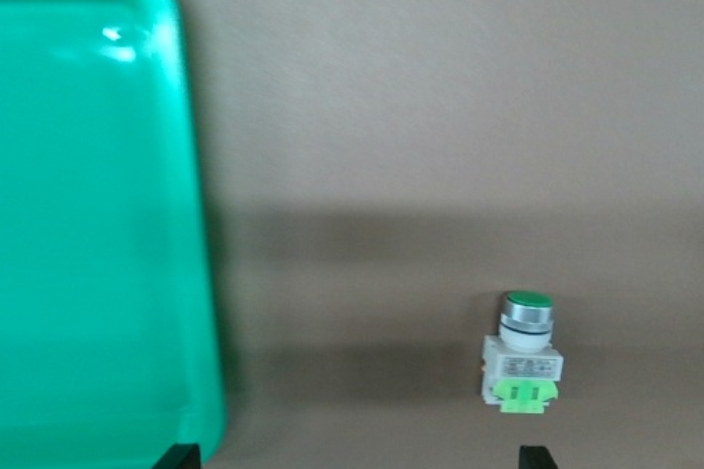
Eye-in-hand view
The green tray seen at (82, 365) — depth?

I'd estimate 29 cm.

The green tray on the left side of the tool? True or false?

true

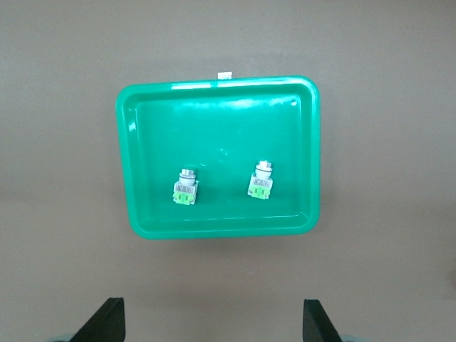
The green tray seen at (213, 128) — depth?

I'd estimate 52 cm.

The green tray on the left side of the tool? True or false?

true

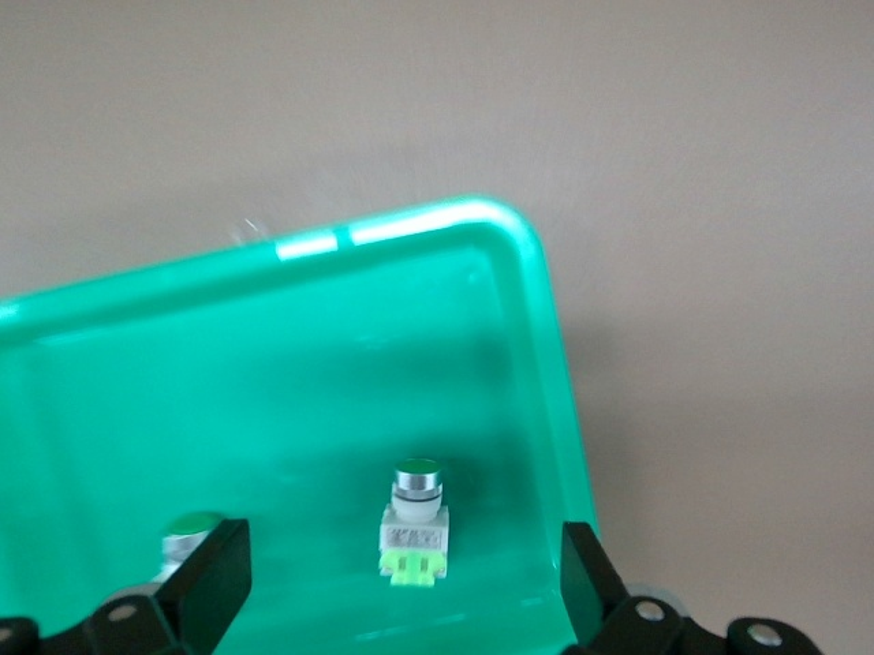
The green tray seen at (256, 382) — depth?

I'd estimate 30 cm.

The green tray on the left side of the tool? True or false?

true

